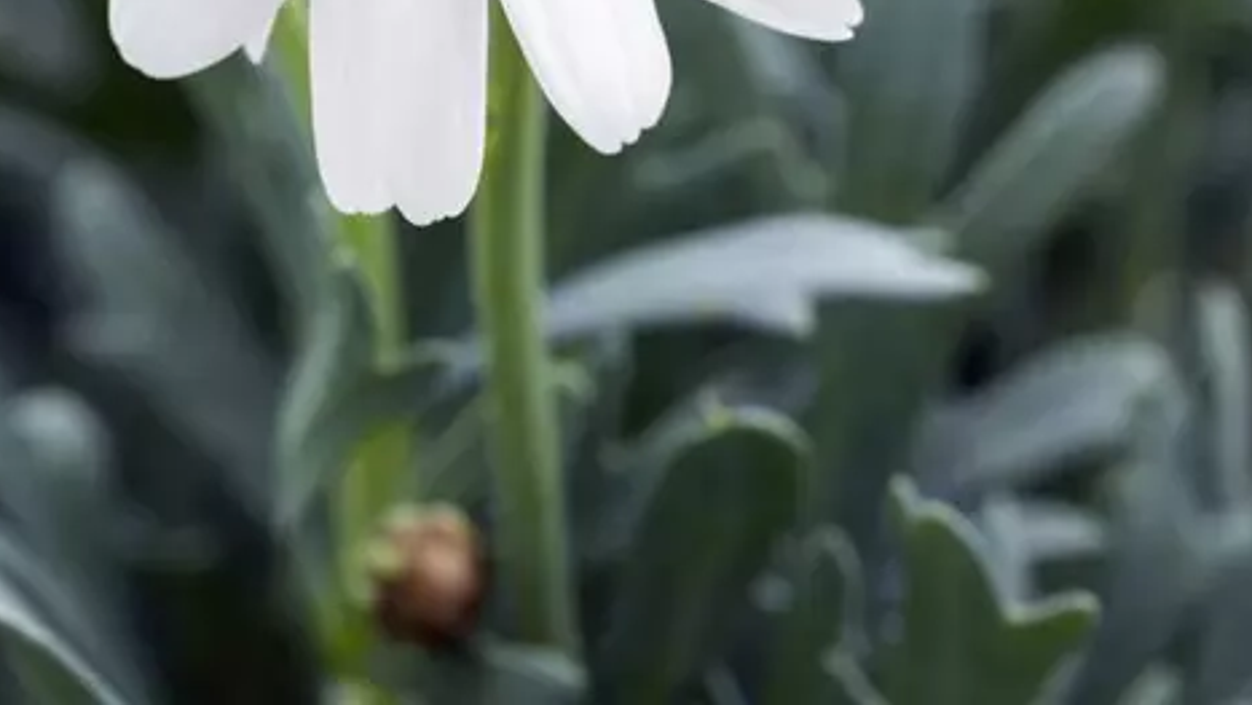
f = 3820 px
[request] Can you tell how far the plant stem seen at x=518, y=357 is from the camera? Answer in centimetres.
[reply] 15.6 centimetres
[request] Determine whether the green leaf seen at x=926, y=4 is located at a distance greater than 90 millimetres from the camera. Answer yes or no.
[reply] yes
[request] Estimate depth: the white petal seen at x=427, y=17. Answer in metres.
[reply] 0.139 metres
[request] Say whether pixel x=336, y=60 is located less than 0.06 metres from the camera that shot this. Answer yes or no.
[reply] no
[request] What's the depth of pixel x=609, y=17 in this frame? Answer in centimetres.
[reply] 13.6 centimetres
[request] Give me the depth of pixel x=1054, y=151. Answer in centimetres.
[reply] 18.8 centimetres
